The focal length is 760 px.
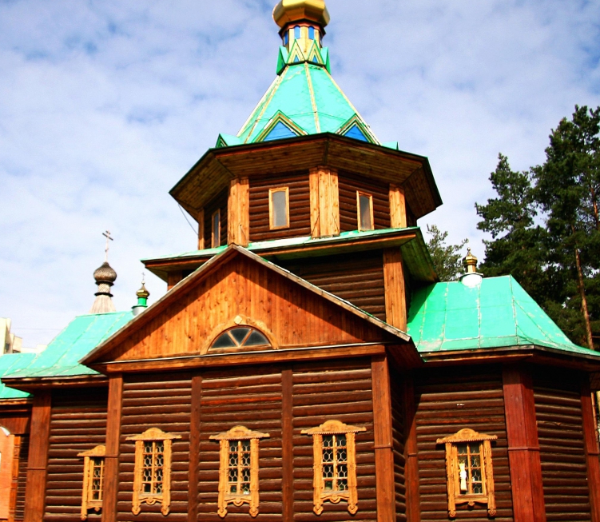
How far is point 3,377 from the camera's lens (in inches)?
698

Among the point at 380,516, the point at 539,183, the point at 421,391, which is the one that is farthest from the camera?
the point at 539,183

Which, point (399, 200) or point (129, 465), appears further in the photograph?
point (399, 200)

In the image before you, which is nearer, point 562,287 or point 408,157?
point 408,157

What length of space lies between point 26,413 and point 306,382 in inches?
347

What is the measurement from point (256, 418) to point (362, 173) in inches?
259

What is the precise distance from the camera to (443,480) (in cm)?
1484

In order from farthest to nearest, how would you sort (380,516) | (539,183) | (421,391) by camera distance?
(539,183) → (421,391) → (380,516)

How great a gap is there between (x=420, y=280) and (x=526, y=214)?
562 inches

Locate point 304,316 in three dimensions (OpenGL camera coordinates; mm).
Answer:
(93, -1029, -14269)

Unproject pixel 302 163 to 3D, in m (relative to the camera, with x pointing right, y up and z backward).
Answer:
(0.06, 2.24, -17.47)

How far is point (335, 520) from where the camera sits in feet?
43.3

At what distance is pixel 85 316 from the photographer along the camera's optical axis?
20.9 m

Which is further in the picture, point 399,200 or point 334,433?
point 399,200

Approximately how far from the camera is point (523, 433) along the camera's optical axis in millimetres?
14396

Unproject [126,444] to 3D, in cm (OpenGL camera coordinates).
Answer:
(-333, -353, -1491)

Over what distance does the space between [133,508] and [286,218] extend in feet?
22.5

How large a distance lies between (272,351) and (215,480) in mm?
2547

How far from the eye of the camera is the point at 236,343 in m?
14.6

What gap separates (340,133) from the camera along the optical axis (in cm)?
1798

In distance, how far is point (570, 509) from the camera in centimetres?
1463

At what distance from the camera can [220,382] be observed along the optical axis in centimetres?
1458

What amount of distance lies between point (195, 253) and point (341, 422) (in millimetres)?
5668
